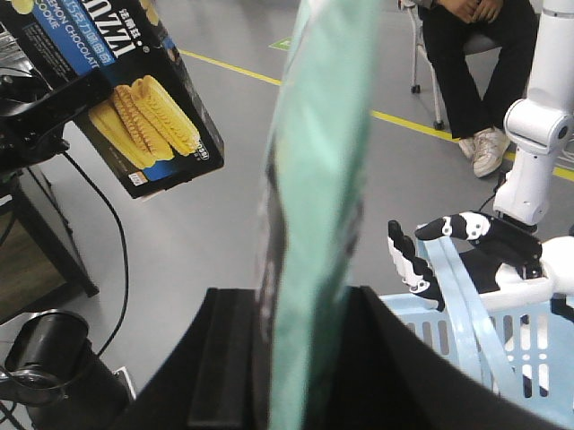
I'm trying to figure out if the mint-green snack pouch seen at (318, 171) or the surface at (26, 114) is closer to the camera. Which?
From the camera's viewpoint, the closer of the mint-green snack pouch seen at (318, 171) and the surface at (26, 114) is the mint-green snack pouch seen at (318, 171).
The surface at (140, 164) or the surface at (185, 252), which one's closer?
Of the two, the surface at (185, 252) and the surface at (140, 164), the one nearest the camera is the surface at (140, 164).
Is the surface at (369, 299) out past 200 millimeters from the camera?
No
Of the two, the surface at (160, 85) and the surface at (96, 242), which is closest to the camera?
Comparing the surface at (160, 85) with the surface at (96, 242), the nearer to the camera is the surface at (160, 85).
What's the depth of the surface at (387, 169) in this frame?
The depth of the surface at (387, 169) is 2188 millimeters.
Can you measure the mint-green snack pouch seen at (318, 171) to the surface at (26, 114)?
The direct distance between the mint-green snack pouch seen at (318, 171) and the surface at (26, 114) works out to 277 millimeters.
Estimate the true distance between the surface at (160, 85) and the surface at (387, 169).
The distance from the surface at (160, 85) to the surface at (387, 169) is 1981 millimeters.
